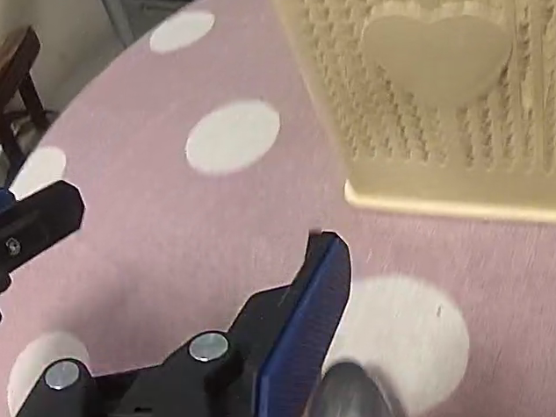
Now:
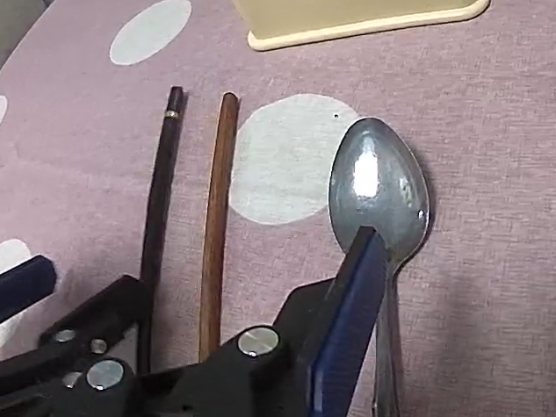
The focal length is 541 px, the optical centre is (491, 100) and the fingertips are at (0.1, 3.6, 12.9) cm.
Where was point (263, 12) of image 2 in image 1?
[369, 177]
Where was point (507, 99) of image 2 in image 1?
out of view
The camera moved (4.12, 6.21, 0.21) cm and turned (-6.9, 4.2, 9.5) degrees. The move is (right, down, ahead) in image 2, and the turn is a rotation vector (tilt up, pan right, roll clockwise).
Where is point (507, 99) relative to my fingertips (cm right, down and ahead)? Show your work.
In image 1: out of view, so can't triangulate
Depth by eye: about 22.2 cm
Right of the camera = (x - centre x) * depth / focal length = (507 - 491) * 22.2 / 541 = 0.7 cm
Down from the camera = (y - centre y) * depth / focal length = (99 - 100) * 22.2 / 541 = 0.0 cm
From the fingertips = (right, down, depth) - fingertips = (0.7, 0.0, 22.2) - (0.1, 3.6, 12.9) = (0.6, -3.6, 9.3) cm
Between the fingers? no
